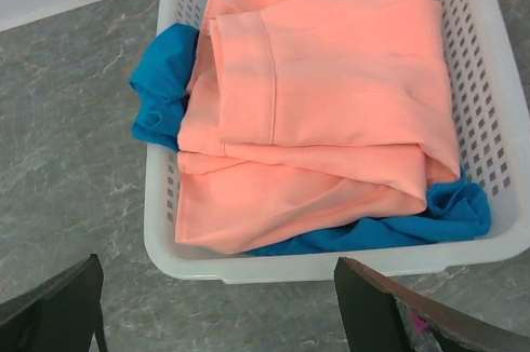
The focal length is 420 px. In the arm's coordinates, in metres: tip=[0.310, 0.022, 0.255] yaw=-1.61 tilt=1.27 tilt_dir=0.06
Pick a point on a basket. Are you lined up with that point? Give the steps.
Basket: pixel (500, 157)
Going straight down, the gripper lands at: (306, 336)
Offset right in the image ≈ 0.148 m
Offset up in the image ≈ 0.101 m
Image right, in the arm's axes = (cos(yaw), sin(yaw)) = (cos(-1.61), sin(-1.61)) = (-0.039, -0.999)
Image up, in the arm's axes = (-sin(yaw), cos(yaw)) = (0.999, -0.039)
Move = offset right · image right + offset up · image up = 0.148 · (-0.039, -0.999) + 0.101 · (0.999, -0.039) = (0.095, -0.152) m
Target = tip + move = (0.310, 0.022) + (0.095, -0.152) = (0.405, -0.130) m
Distance to move = √(0.095² + (-0.152)²) = 0.179 m
Lined up (within 0.02 m)? 0.179 ≥ 0.02, so no
